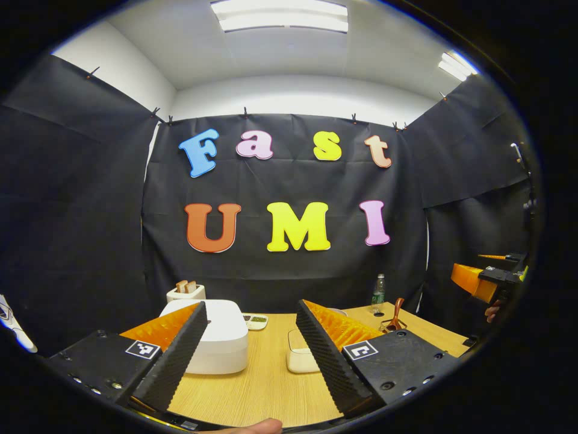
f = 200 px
Need the farther of point <186, 93> and point <312, 250> from the camera.
[a] point <186, 93> [b] point <312, 250>
=> a
Give me the depth of point <225, 201>.
[a] 104 cm [b] 492 cm [c] 293 cm [d] 175 cm
=> a
If I'm looking through this camera, how far away is point <188, 238>?
[a] 95 cm [b] 468 cm [c] 162 cm [d] 275 cm
=> a
